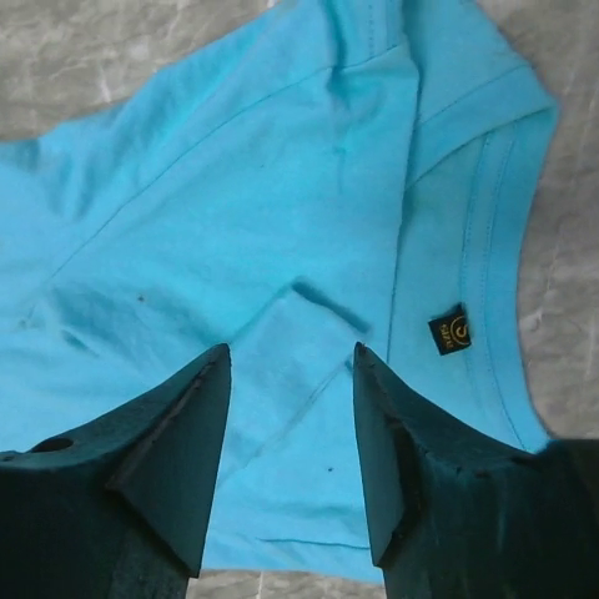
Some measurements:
If the robot picked up the cloth at (331, 167), which horizontal direction would it need to carry it to reach the small black label?
[1] left
[2] right
[2] right
The cloth at (331, 167) remains still. In the picture, must the small black label travel down or up to get to it?
[1] down
[2] up
[2] up
Hey, if I nudge the gripper 7.8 inches forward, are the fingertips going to end up past the cloth at (331, 167)?
[1] No
[2] Yes
[2] Yes
